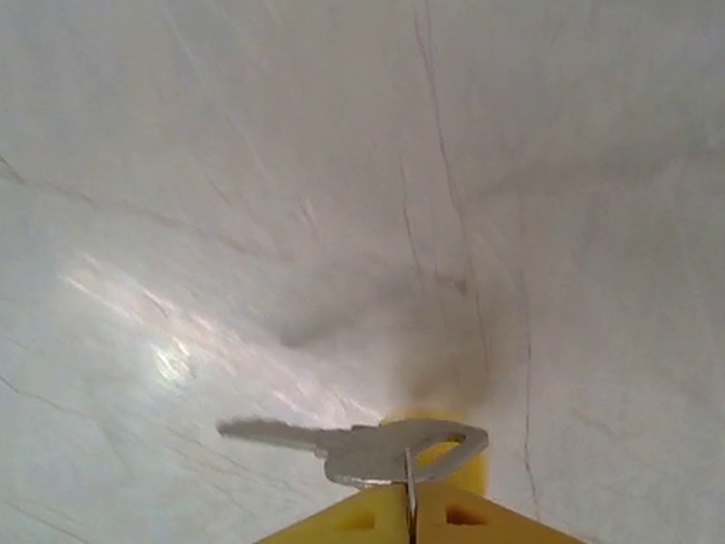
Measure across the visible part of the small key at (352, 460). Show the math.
True size: about 1.3 cm
Opposite edges: (352, 427), (352, 485)
Apparent size = 485 - 427 = 58 px
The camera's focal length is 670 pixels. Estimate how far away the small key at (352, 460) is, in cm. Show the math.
Depth = focal length * true size / apparent size = 670 * 1.3 / 58 = 15.0 cm
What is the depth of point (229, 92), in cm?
12.9
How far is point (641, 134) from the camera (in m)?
0.123
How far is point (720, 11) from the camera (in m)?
0.116
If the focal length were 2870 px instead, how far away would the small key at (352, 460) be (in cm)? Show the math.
Depth = focal length * true size / apparent size = 2870 * 1.3 / 58 = 64.3 cm
